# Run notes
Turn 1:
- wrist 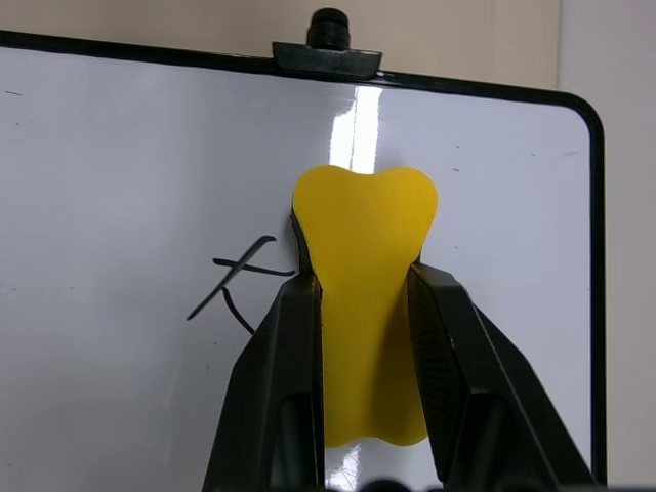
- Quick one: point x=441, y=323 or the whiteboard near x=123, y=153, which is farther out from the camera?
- The whiteboard near x=123, y=153
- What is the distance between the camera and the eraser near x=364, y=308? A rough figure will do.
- 94 mm
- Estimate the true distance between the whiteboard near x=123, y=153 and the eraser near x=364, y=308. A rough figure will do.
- 72 mm
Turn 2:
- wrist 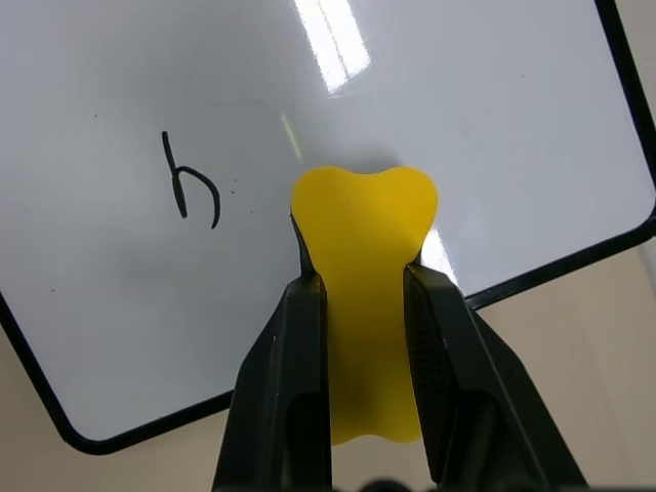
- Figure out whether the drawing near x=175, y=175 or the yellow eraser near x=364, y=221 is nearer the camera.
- The yellow eraser
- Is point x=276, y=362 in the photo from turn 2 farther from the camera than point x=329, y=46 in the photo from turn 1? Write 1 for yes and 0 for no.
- 0
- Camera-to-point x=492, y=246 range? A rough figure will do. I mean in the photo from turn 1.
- 111 mm
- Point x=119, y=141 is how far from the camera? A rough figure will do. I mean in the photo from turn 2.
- 112 mm
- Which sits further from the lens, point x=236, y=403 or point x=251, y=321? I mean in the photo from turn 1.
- Point x=251, y=321
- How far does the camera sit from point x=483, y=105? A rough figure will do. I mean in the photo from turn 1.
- 113 mm
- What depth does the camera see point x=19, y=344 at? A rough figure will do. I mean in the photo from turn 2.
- 120 mm
